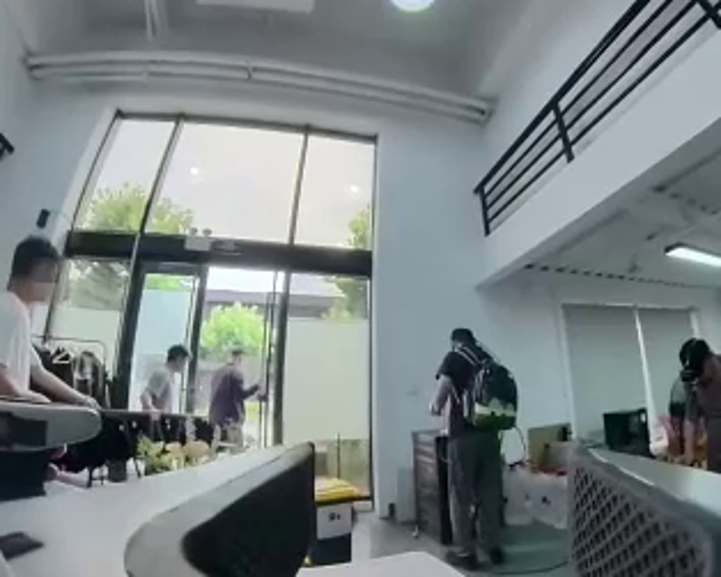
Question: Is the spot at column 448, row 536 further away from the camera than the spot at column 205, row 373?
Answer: nope

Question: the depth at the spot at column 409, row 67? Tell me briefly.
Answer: It's 4.02 m away.

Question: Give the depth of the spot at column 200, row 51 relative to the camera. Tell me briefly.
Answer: It's about 3.74 m away.

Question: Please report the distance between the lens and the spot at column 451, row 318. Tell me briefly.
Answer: I'd estimate 3.52 m.

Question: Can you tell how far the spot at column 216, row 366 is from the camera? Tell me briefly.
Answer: Close to 3.39 m.

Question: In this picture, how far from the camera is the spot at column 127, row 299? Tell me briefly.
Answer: Maybe 3.36 m.

